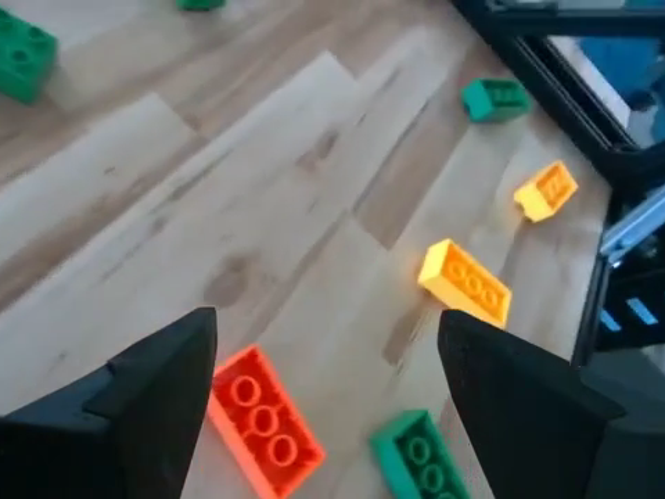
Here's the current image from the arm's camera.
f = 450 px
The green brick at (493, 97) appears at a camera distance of 391 millimetres.
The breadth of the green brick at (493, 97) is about 35 millimetres.
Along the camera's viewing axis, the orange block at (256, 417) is 211 millimetres out.
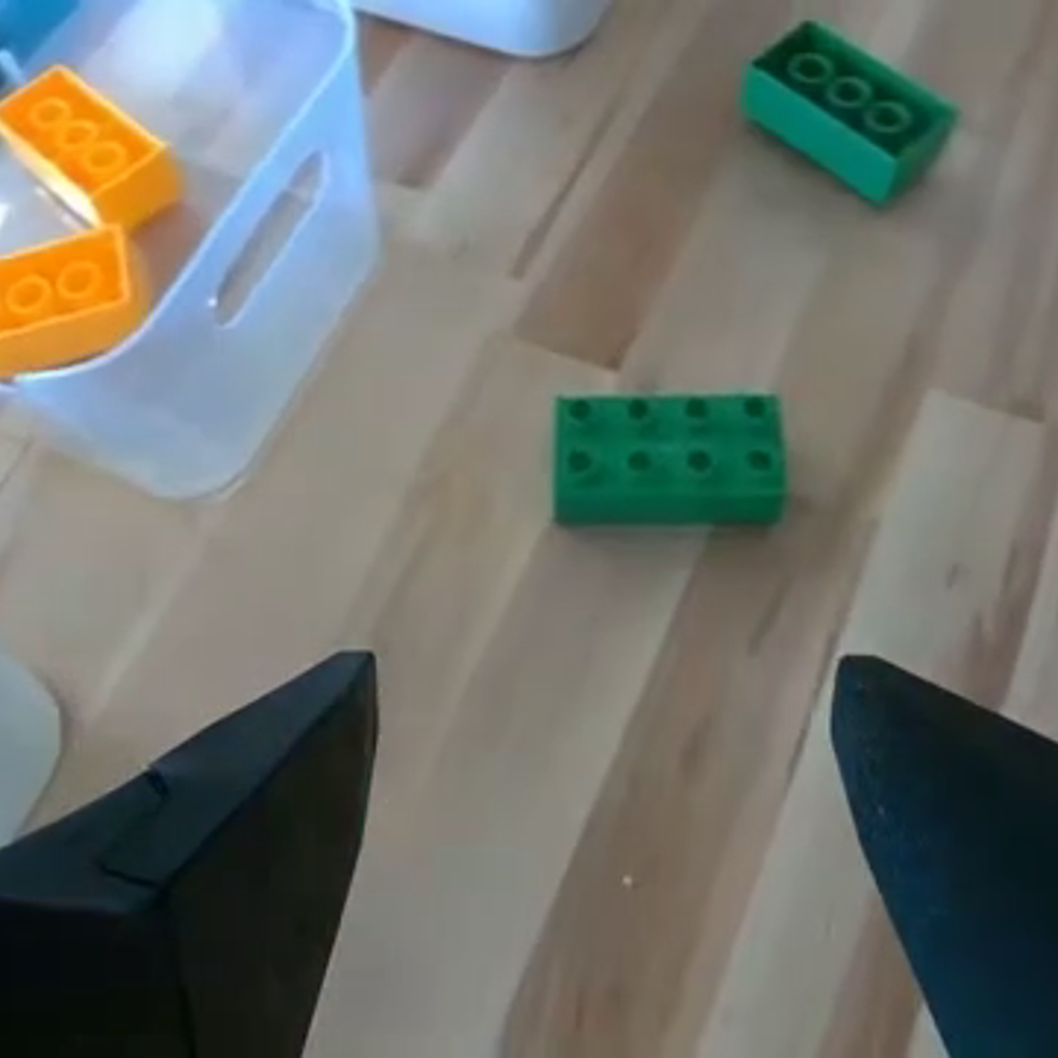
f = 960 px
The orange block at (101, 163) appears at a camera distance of 325 millimetres.
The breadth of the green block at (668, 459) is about 36 millimetres.
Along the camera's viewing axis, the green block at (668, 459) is 263 millimetres out.
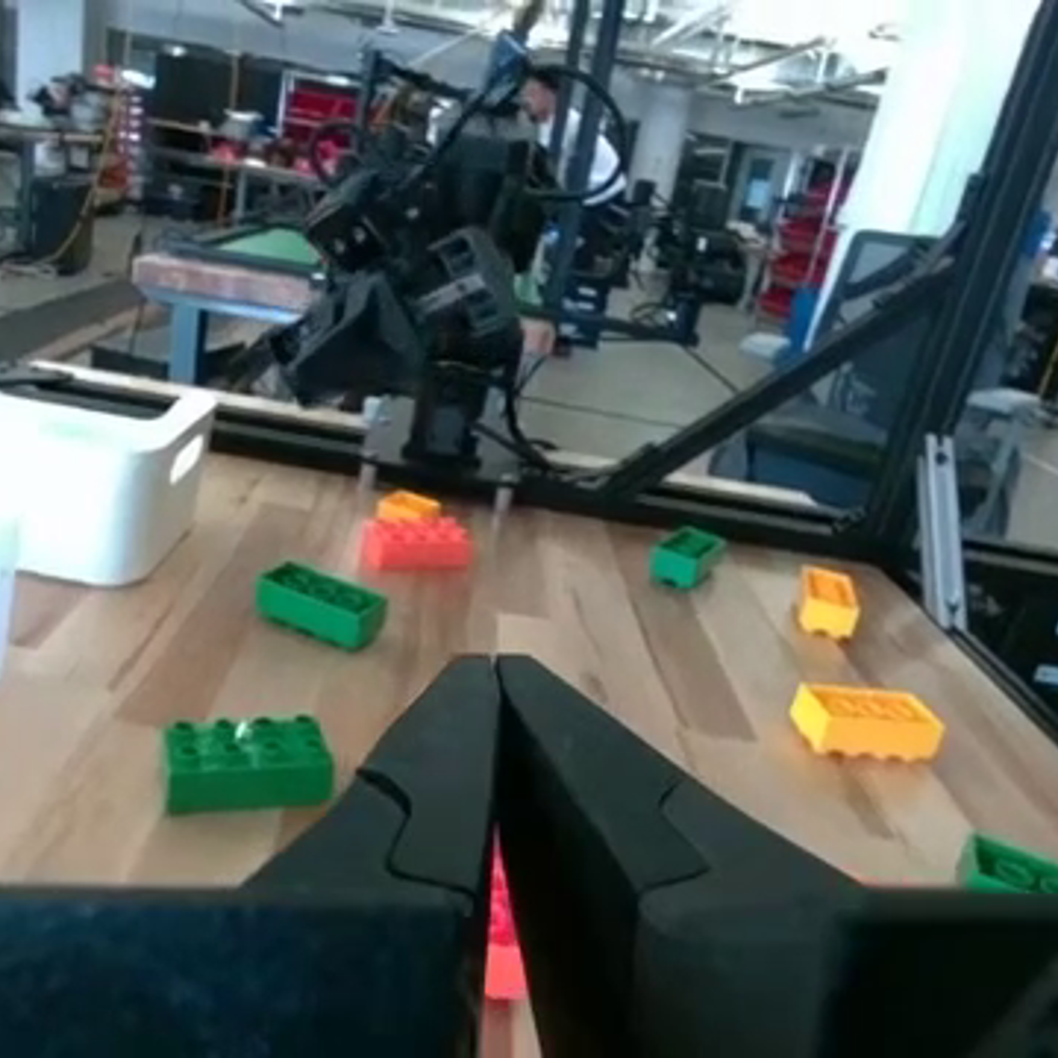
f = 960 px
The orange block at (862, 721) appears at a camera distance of 467 millimetres.
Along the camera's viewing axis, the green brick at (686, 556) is 645 millimetres out.
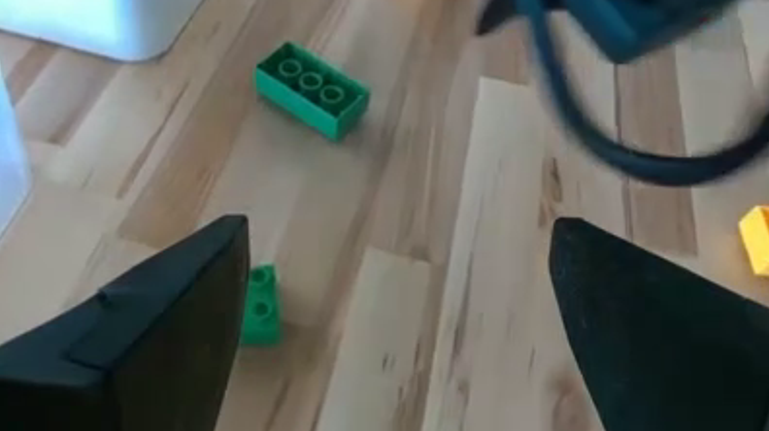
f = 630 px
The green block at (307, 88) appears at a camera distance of 364 millimetres.
